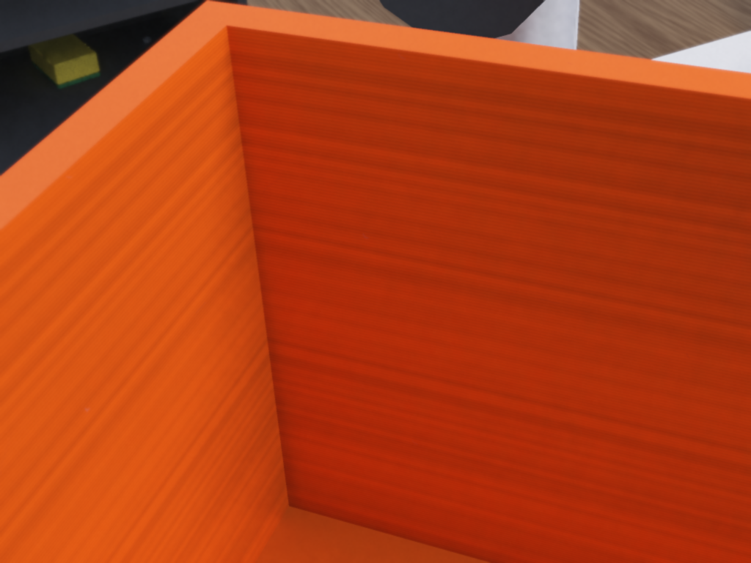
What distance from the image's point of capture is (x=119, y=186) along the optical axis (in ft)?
0.58

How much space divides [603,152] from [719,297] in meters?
0.03

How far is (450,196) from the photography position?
0.657ft

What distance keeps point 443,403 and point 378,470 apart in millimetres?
28

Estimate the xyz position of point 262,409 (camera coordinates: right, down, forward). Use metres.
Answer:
(-0.023, 0.026, 0.243)

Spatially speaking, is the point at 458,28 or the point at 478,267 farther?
the point at 458,28

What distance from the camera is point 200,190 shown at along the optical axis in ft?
0.66

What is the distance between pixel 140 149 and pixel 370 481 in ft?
0.33

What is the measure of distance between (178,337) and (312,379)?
0.144 ft

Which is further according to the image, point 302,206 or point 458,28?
point 458,28

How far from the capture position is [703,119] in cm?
17.5

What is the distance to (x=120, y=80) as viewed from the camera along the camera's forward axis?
18.3 cm

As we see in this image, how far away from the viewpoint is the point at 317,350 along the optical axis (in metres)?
0.23

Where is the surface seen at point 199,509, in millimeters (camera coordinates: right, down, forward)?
(-33, 43, 224)

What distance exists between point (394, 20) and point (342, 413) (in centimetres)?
201.2

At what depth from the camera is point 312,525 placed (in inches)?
10.36

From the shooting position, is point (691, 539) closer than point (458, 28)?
Yes

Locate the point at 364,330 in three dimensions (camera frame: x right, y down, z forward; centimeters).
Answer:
(-0.2, 0.9, 22.7)

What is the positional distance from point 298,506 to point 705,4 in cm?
209.6

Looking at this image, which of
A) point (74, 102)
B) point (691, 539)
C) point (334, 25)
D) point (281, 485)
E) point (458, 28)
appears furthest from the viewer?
point (74, 102)

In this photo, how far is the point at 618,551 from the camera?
23.6 centimetres

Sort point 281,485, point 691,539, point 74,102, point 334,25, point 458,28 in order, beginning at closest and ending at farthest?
1. point 334,25
2. point 691,539
3. point 281,485
4. point 458,28
5. point 74,102

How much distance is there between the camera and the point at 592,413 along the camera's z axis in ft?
0.71
